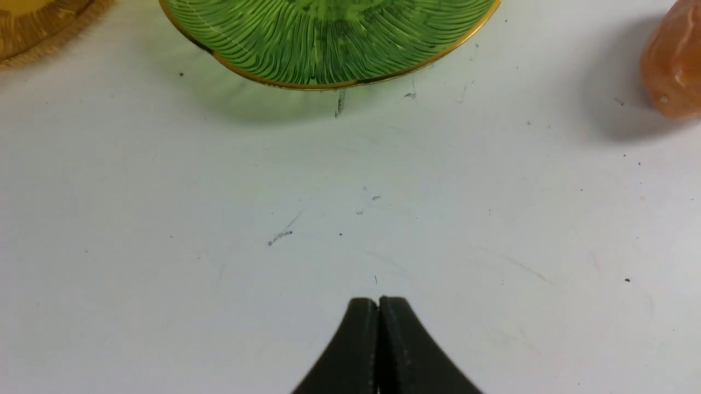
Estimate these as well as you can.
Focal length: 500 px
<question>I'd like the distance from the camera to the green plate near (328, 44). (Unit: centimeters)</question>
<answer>33.8 cm.</answer>
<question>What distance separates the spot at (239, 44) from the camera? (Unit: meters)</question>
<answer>0.335 m.</answer>
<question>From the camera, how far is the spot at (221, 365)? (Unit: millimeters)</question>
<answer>300 mm.</answer>
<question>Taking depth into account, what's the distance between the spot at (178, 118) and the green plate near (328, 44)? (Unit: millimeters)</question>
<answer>116 mm.</answer>
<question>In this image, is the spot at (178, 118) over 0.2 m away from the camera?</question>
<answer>Yep.</answer>
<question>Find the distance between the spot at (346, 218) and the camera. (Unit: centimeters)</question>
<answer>30.9 cm.</answer>
